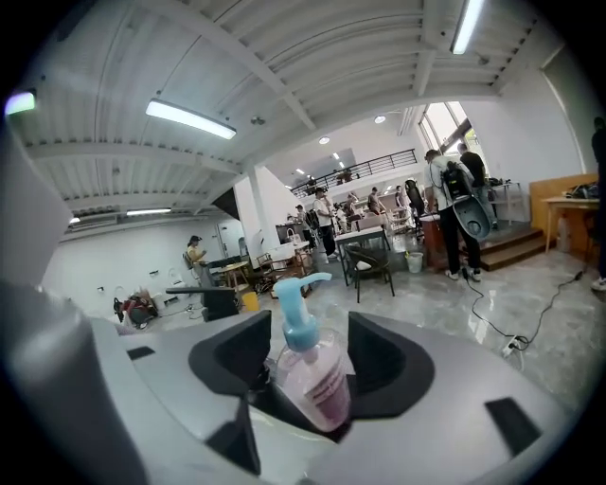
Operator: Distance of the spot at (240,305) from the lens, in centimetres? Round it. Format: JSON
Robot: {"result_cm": 233}
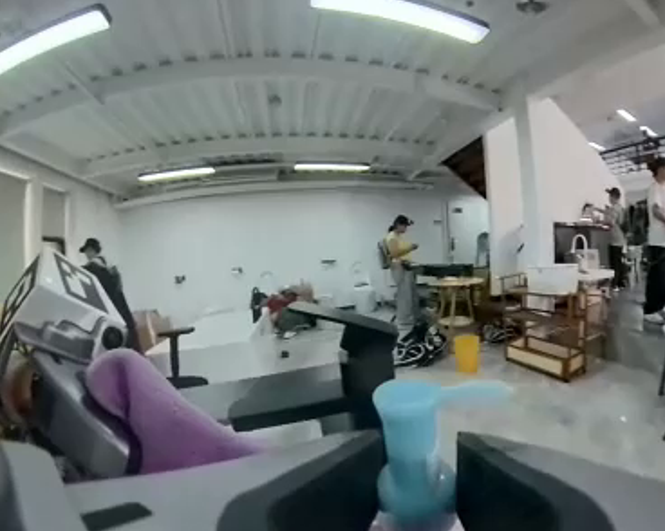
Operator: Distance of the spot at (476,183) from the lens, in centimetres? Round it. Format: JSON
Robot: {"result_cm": 467}
